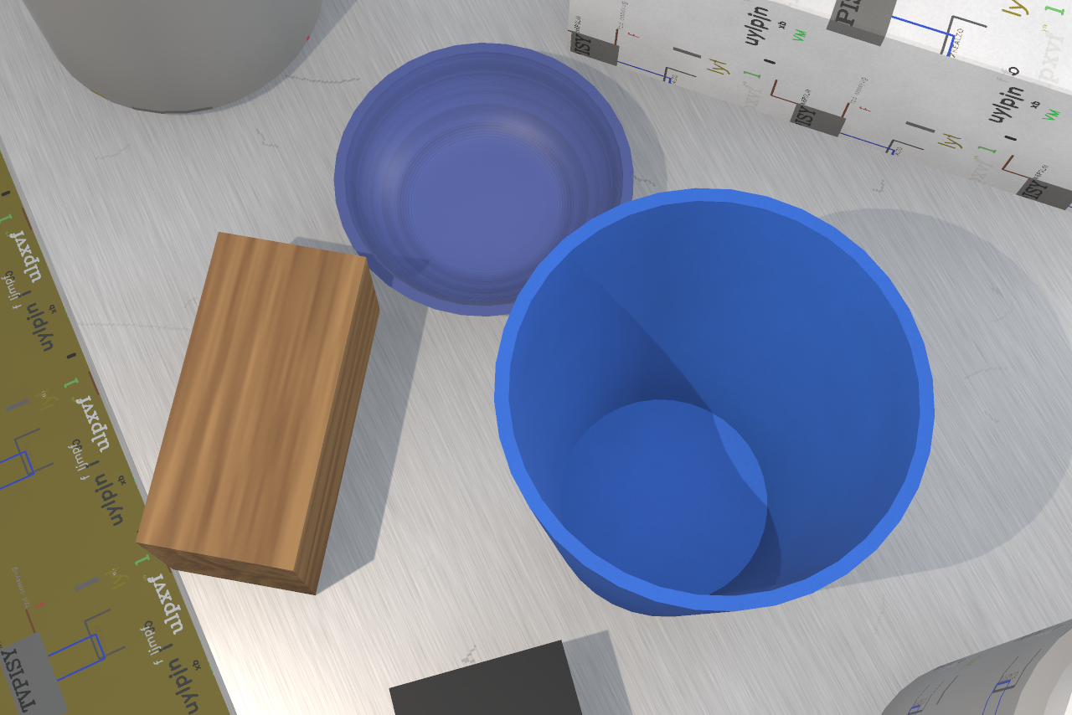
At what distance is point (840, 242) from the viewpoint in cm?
30.3

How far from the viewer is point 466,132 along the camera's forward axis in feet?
1.398

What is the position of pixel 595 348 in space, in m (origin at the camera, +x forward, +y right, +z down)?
(0.356, 0.015, -0.002)

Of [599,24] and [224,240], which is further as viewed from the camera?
[599,24]

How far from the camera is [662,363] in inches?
14.99

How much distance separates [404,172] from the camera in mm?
421

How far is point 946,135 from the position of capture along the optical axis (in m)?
0.410

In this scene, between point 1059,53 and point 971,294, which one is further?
point 971,294

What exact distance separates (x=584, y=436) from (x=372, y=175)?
9.7cm

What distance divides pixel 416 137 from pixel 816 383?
0.147 m

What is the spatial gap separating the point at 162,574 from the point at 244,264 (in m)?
0.902

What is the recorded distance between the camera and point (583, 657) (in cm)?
38.4

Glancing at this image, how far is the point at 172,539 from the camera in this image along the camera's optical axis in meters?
0.351

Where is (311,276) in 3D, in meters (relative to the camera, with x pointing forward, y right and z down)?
(0.373, -0.059, -0.021)

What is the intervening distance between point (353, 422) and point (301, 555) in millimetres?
55

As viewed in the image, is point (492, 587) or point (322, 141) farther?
point (322, 141)

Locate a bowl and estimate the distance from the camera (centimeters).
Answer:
[476,172], 42.3 centimeters

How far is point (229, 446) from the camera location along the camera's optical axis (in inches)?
14.13
